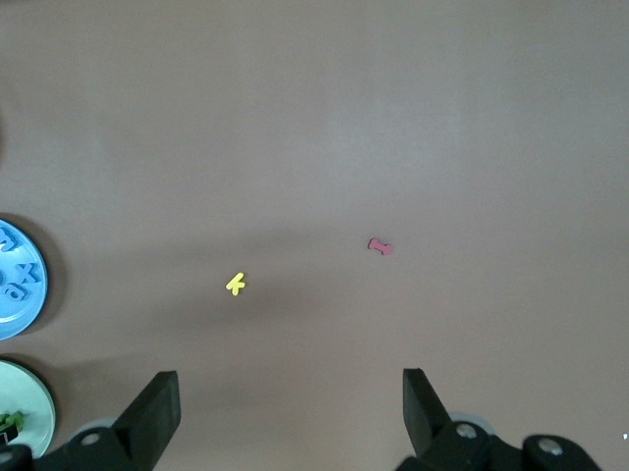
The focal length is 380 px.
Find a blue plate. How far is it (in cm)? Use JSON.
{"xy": [23, 269], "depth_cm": 58.5}
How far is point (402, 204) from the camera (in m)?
0.58
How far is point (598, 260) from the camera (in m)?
0.58
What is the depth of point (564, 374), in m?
0.61
